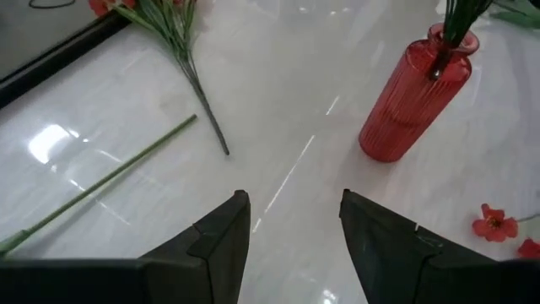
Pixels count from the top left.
Input: In the camera's view, shifting the gripper which way, right or left, would narrow the sideways gap to the vase?
a) left
b) right
Output: b
Input: If I poke the vase on its left side, will it slide toward the centre of the photo?
a) yes
b) no
Output: b
